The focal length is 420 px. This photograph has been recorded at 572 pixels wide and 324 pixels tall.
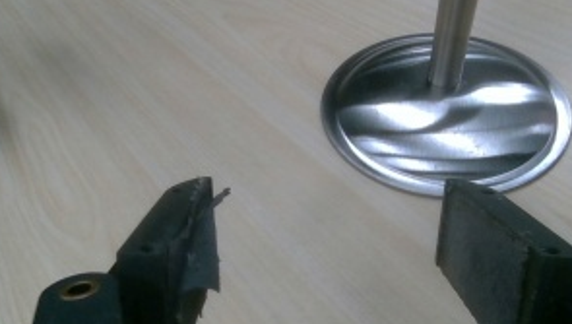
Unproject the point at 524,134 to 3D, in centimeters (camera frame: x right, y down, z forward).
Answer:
(13.4, -1.5, 23.5)

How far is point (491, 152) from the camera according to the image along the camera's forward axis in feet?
0.753

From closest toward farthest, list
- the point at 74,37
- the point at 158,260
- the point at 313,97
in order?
1. the point at 158,260
2. the point at 313,97
3. the point at 74,37

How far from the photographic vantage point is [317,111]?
0.276 m

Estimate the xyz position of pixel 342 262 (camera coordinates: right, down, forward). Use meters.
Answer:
(0.028, 0.049, 0.205)

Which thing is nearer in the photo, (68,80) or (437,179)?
(437,179)

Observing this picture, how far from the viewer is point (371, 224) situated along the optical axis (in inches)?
8.54

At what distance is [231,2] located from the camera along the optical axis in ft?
1.245

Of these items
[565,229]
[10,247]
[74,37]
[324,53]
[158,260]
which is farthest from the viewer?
[74,37]

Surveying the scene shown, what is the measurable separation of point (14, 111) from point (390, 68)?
0.277 metres

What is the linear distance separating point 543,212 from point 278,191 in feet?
0.450

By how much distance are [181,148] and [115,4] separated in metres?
0.217

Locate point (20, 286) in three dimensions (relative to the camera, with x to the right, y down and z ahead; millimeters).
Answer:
(-140, 65, 219)

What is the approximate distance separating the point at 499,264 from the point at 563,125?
20.6cm

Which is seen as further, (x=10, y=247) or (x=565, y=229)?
(x=10, y=247)

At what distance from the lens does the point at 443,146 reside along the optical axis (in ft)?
0.774

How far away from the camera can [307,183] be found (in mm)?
239

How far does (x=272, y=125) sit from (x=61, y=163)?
14.0 centimetres

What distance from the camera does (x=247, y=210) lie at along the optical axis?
0.233 meters

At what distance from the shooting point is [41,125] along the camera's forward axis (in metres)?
0.303

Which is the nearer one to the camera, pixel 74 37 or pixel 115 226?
pixel 115 226

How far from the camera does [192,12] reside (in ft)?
1.239

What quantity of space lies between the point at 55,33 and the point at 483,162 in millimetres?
371
